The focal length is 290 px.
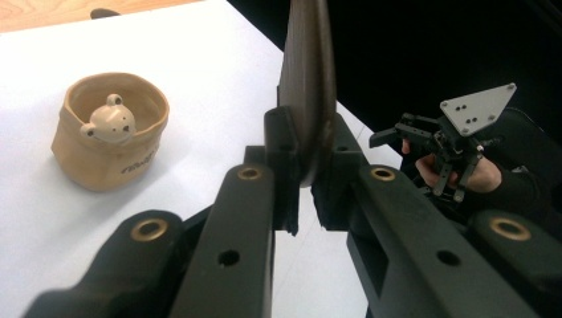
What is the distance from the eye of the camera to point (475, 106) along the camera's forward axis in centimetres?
32.0

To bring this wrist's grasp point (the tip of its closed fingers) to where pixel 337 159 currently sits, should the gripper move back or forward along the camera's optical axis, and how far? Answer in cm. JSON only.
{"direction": "back", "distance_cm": 2.4}

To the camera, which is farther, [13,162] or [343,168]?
[13,162]

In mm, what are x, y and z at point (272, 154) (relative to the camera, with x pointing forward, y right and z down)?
(89, -3, -2)

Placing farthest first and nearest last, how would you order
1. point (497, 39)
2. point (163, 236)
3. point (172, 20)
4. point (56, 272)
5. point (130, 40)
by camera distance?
point (497, 39), point (172, 20), point (130, 40), point (56, 272), point (163, 236)

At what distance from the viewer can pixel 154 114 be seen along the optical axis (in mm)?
270

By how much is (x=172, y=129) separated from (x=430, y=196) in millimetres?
325

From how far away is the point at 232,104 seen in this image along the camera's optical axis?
422mm

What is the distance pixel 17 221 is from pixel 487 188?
510 mm

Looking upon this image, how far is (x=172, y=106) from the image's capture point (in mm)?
361

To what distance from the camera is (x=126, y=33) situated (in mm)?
389

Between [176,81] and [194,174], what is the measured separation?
146mm

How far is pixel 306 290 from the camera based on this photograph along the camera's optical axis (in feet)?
1.032

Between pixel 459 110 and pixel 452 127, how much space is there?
2.0 cm

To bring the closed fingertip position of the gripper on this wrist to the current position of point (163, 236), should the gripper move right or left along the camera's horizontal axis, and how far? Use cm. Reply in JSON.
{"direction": "left", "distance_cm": 2.9}

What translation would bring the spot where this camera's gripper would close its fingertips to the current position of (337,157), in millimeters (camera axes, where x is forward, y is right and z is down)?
(-24, 12, 4)

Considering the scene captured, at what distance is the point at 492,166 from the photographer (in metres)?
0.373

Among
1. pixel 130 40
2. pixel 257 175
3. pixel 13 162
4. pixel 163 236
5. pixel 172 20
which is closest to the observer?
pixel 163 236

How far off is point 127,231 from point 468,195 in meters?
0.453

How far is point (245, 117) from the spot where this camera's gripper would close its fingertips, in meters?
0.324

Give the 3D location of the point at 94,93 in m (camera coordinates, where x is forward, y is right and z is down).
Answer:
(0.240, -0.157, -0.055)

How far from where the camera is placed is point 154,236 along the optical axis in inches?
2.40

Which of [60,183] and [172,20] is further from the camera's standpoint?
[172,20]

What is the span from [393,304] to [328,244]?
1.043ft

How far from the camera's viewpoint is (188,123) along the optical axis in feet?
1.179

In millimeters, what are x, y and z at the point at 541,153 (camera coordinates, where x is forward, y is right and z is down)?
(1112, 1014, -24)

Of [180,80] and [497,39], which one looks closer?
[180,80]
